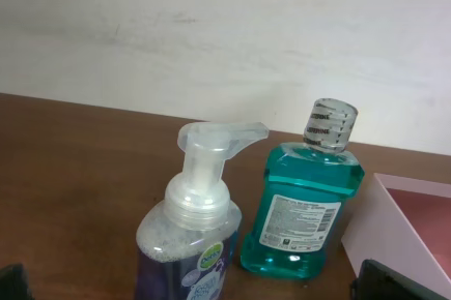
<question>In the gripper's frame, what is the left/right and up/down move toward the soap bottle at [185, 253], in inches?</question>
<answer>You'd move 0.2 in left and 2.7 in down.</answer>
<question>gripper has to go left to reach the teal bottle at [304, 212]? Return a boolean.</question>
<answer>false</answer>
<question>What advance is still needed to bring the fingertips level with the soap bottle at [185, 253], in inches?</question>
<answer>Roughly 3.5 in ahead of the tips.</answer>
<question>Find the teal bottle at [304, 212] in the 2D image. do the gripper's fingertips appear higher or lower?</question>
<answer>In the 2D image, the gripper's fingertips appear lower than the teal bottle at [304, 212].</answer>
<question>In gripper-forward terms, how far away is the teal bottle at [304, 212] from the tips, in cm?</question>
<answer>15.9 cm.</answer>
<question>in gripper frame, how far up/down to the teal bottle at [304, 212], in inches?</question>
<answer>Shift 3.4 in down.</answer>
